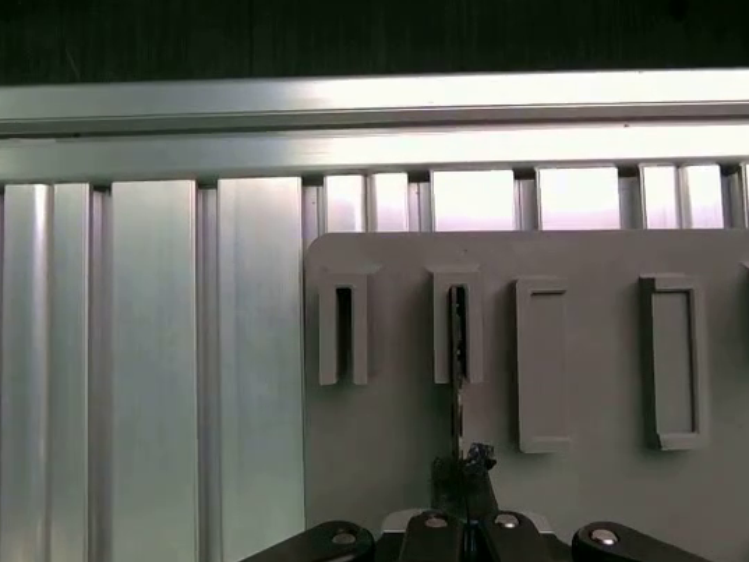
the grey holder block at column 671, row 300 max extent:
2 inches.
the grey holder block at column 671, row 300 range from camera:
7 inches.
